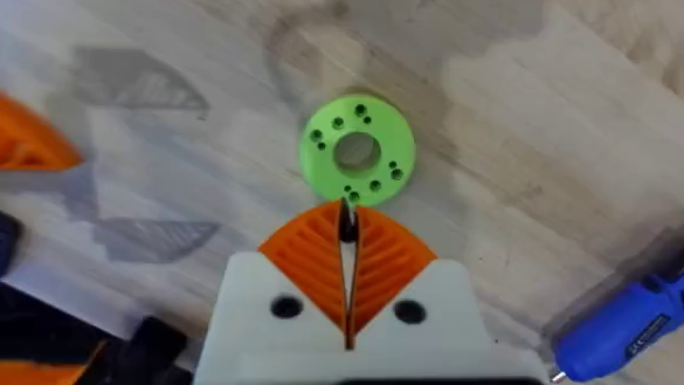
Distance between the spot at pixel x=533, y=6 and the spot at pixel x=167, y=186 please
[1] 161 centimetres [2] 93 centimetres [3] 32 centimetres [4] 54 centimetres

3

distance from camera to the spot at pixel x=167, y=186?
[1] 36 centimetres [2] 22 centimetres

1

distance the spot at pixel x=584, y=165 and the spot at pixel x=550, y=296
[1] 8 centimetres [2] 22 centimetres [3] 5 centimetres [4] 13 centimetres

4

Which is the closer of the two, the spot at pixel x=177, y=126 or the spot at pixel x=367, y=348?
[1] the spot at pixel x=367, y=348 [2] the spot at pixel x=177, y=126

1

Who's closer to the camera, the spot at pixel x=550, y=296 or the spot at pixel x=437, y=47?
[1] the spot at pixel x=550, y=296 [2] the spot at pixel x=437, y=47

2

